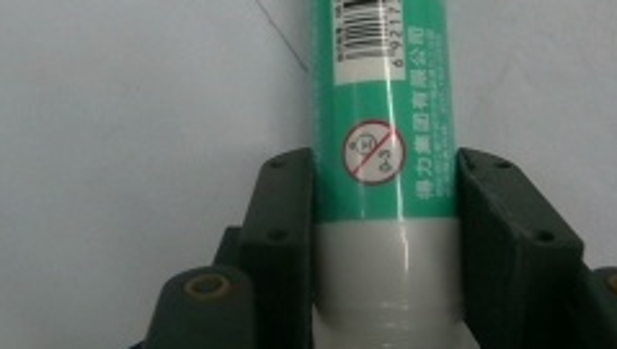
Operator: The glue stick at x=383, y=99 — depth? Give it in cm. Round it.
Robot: The camera is 8 cm from the glue stick at x=383, y=99.
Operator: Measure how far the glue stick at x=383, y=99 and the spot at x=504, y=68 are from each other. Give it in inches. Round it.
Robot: Approximately 2 in.
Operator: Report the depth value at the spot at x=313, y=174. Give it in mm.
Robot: Estimated at 89 mm.
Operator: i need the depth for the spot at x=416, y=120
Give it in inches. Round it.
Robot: Close to 3 in.
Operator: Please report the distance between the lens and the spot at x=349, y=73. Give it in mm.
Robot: Around 83 mm.
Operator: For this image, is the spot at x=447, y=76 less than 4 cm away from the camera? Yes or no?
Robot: No
